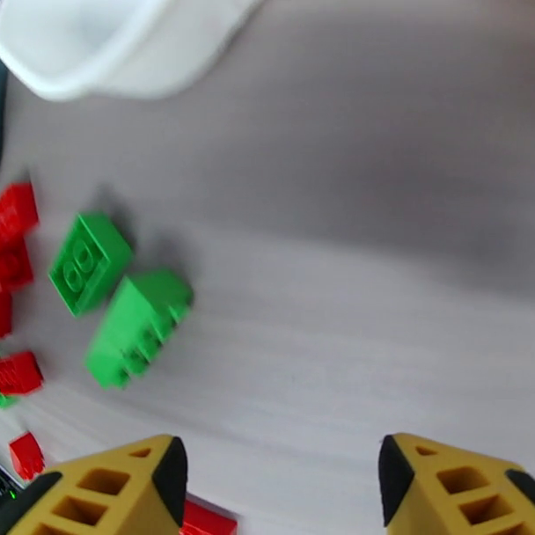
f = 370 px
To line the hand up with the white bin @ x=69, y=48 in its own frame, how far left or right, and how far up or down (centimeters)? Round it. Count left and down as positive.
(13, -13)
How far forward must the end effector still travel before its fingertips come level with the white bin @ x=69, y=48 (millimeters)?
132
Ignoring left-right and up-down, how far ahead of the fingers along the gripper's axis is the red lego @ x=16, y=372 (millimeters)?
98
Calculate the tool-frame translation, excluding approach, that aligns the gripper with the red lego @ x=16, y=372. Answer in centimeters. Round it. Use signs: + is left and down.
(21, 8)
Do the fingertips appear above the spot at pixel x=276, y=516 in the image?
yes
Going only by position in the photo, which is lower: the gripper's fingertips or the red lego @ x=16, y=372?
the gripper's fingertips
